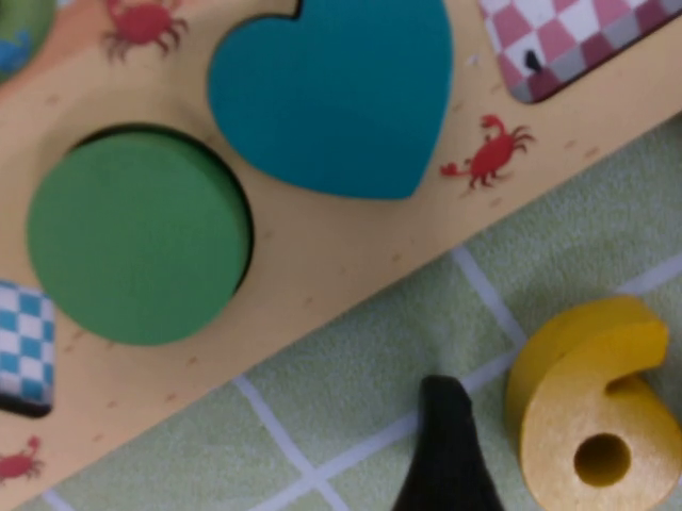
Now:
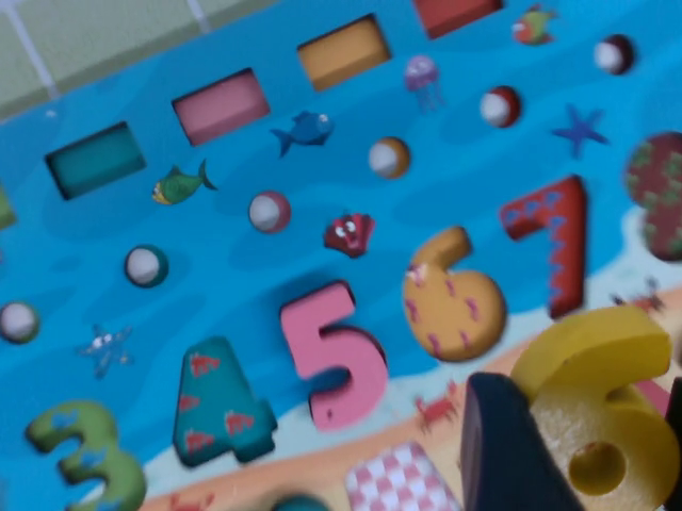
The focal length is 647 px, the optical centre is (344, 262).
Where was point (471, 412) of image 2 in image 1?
on the gripper
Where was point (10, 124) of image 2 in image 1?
out of view
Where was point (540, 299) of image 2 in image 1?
out of view
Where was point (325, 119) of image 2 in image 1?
out of view
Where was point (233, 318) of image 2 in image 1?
out of view
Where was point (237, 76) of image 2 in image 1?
out of view
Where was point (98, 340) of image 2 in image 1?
out of view
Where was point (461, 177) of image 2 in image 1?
out of view
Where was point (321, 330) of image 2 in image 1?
out of view
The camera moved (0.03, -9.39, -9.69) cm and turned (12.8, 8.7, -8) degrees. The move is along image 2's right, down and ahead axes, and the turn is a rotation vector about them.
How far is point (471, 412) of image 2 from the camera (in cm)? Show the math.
Same point in image 1: it moves with the camera, so can't triangulate
Estimated depth ≈ 10.6 cm
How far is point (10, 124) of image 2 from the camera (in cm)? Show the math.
Same point in image 1: out of view, so can't triangulate
Estimated depth ≈ 18.6 cm
